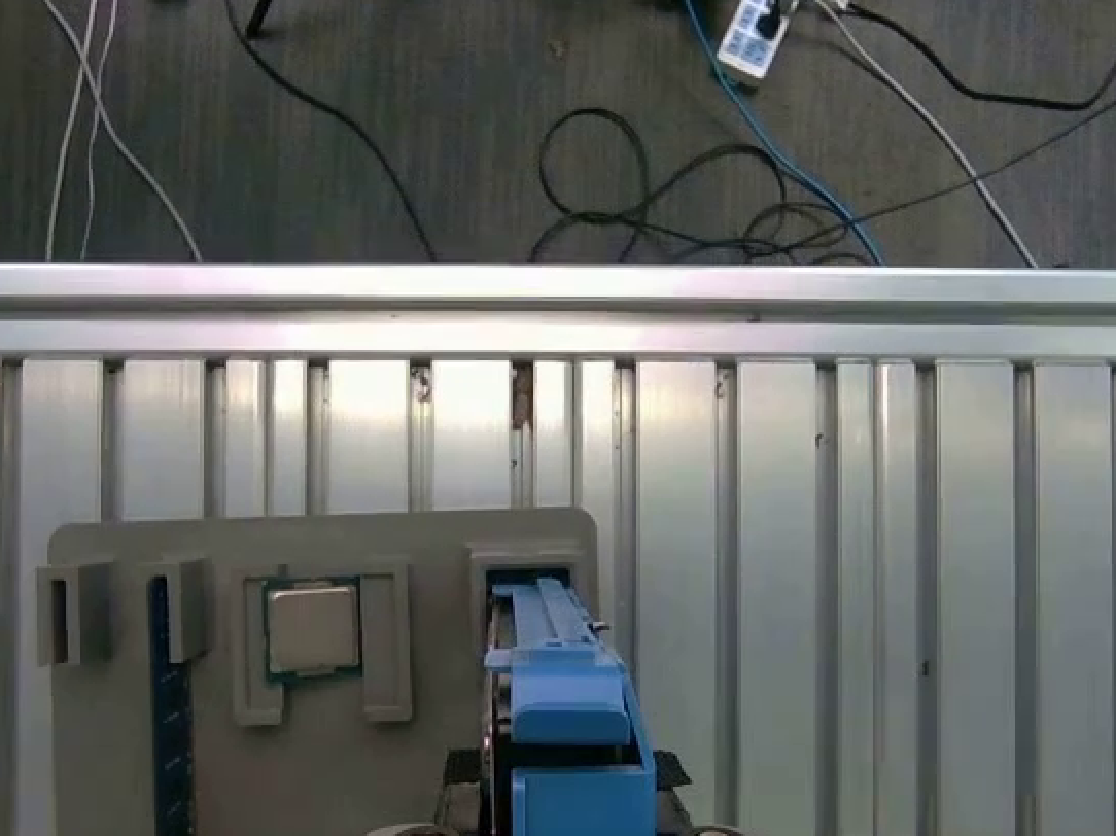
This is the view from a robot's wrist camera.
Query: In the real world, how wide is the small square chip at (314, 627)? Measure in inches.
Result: ~1.3 in
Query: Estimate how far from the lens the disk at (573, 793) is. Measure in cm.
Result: ~12.0 cm
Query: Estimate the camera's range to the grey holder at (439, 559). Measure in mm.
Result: ~308 mm
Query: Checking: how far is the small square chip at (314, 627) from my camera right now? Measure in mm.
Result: ~299 mm
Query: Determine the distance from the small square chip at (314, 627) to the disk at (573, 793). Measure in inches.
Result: ~7.7 in
